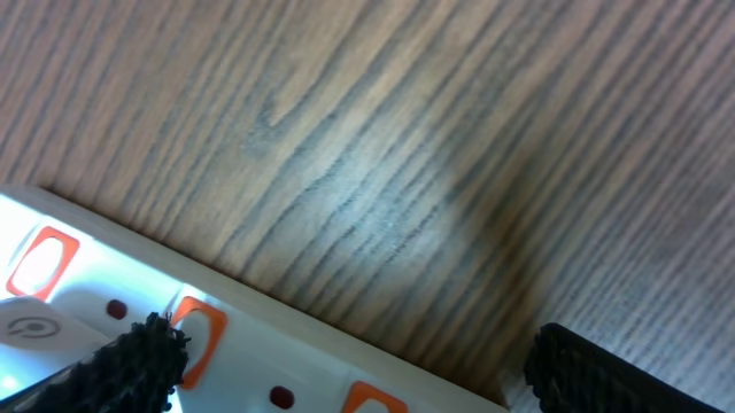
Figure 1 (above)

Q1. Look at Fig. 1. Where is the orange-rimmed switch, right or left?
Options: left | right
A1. left

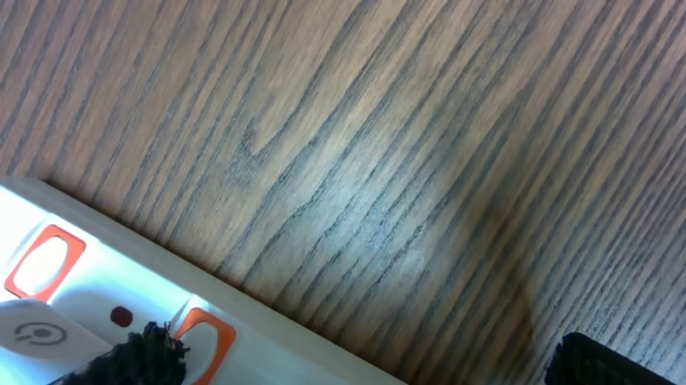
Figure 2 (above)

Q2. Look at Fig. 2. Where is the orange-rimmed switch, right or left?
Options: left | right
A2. left

